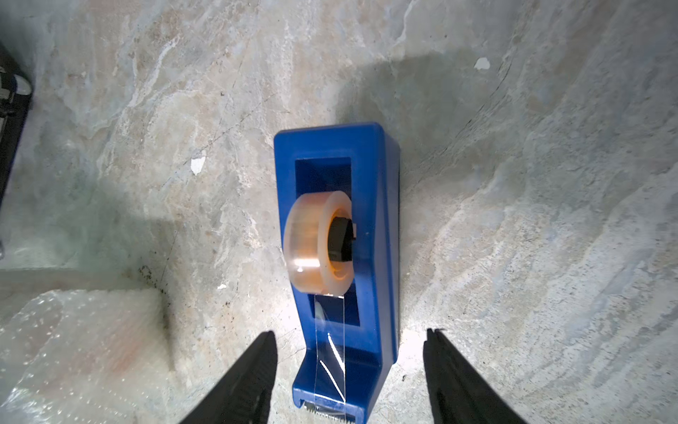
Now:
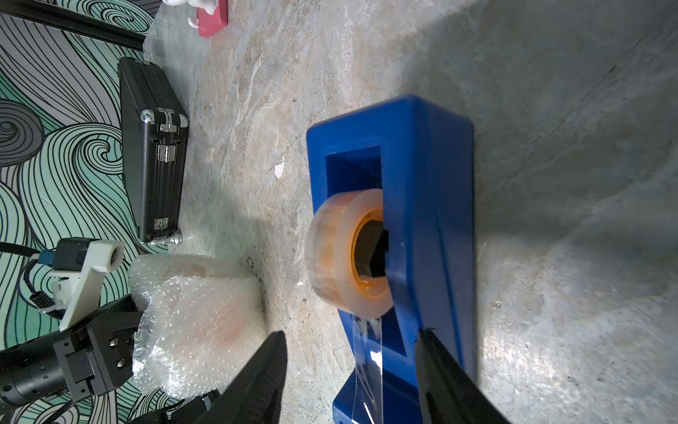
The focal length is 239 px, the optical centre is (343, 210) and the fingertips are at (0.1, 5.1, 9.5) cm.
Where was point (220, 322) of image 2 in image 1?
[115, 344]
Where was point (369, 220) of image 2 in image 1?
[335, 216]
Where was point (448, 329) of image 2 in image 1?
[387, 299]
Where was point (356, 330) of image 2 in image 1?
[311, 314]
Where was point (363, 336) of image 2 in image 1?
[319, 319]
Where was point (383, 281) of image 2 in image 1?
[349, 264]
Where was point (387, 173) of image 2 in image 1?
[355, 180]
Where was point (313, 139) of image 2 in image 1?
[281, 143]
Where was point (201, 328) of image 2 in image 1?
[89, 354]
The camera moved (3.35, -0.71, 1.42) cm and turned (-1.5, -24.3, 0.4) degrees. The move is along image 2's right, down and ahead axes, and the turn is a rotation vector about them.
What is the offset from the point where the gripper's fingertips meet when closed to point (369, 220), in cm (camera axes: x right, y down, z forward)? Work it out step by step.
In image 1: (335, 216)
Lens distortion: small
With the camera's turn undone = (335, 216) rotated by (1.5, 24.3, -0.4) degrees = (441, 210)
Parallax in x = 441 - 369 = 72 px
Pixels from centre = 441 - 343 = 98 px
Depth = (focal length · move right - pixels from centre · move ahead) / parallax = (239 · 3.35 - 98 · 1.42) / 72 = (800.65 - 139.16) / 72 = 661.49 / 72 = 9.2 cm
Right of the camera = (x - centre x) · depth / focal length = (369 - 343) · 9.2 / 239 = 1.0 cm
Down from the camera = (y - centre y) · depth / focal length = (220 - 210) · 9.2 / 239 = 0.4 cm
From the fingertips = (right, down, depth) - fingertips = (1.0, 0.4, 9.2) - (0.1, 5.1, 9.5) = (0.9, -4.7, -0.3) cm
If I closed now, would that point be between the fingertips? no
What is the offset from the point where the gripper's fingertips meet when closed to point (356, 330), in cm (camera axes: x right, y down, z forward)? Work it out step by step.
In image 1: (311, 314)
Lens distortion: small
With the camera's turn undone = (311, 314) rotated by (1.5, 24.3, -0.4) degrees = (415, 310)
Parallax in x = 415 - 356 = 59 px
Pixels from centre = 415 - 343 = 72 px
Depth = (focal length · move right - pixels from centre · move ahead) / parallax = (239 · 3.35 - 72 · 1.42) / 59 = (800.65 - 102.24) / 59 = 698.41 / 59 = 11.8 cm
Right of the camera ≈ 0.6 cm
Down from the camera ≈ 5.6 cm
From the fingertips = (right, down, depth) - fingertips = (0.6, 5.6, 11.8) - (0.1, 5.1, 9.5) = (0.5, 0.5, 2.3) cm
If I closed now, would that point be between the fingertips? no
